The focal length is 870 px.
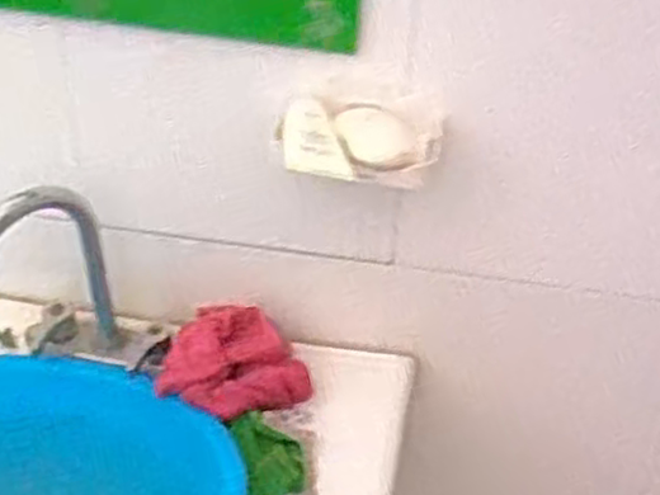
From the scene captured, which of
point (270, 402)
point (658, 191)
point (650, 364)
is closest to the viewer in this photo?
point (270, 402)

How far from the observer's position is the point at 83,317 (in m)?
0.90

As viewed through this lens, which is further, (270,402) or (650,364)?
(650,364)

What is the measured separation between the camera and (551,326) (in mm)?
1424

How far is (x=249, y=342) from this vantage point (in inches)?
32.54

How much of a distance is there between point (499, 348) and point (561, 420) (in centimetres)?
16.5

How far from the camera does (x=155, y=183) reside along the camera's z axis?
2.747ft

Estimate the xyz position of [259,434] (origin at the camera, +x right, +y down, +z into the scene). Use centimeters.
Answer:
(-6.3, 16.7, 78.6)

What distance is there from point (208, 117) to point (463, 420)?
34.22 inches

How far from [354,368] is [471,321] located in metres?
0.62

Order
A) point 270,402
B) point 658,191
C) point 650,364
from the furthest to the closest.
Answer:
point 650,364, point 658,191, point 270,402

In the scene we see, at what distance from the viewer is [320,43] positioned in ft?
2.31

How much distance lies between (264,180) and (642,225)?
2.246 ft

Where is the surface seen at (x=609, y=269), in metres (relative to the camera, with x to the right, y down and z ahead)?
(0.419, 0.033, 1.293)

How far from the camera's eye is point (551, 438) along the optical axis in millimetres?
1465

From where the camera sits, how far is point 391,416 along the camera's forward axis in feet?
2.72

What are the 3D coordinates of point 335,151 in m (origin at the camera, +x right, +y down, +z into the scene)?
(0.004, -0.073, 0.667)

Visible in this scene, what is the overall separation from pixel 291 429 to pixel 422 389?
0.68 metres

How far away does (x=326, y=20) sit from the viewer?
68.7cm

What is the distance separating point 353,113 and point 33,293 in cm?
41.3

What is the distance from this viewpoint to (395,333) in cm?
144.9

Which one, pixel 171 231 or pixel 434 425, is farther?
pixel 434 425
